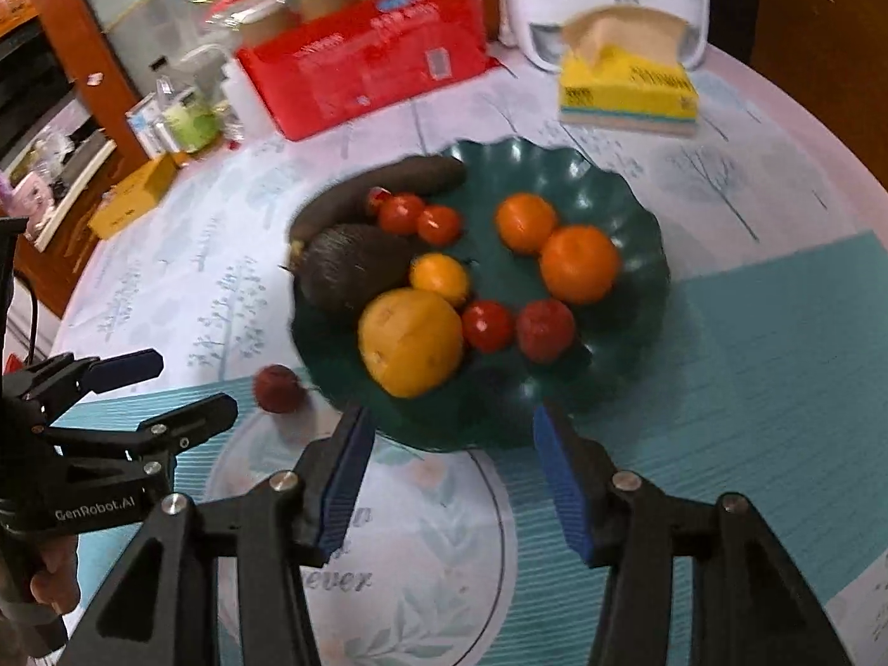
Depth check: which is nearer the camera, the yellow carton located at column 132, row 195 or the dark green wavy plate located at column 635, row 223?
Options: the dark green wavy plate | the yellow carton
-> the dark green wavy plate
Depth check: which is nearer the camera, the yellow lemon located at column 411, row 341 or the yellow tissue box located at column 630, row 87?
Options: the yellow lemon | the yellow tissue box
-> the yellow lemon
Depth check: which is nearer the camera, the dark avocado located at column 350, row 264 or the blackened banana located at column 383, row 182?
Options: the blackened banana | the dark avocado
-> the dark avocado
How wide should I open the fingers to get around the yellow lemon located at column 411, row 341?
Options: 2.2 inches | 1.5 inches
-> 2.2 inches
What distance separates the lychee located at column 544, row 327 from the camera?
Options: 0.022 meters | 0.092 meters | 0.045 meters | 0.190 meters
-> 0.190 meters
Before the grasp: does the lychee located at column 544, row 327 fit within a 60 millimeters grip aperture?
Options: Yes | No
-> Yes
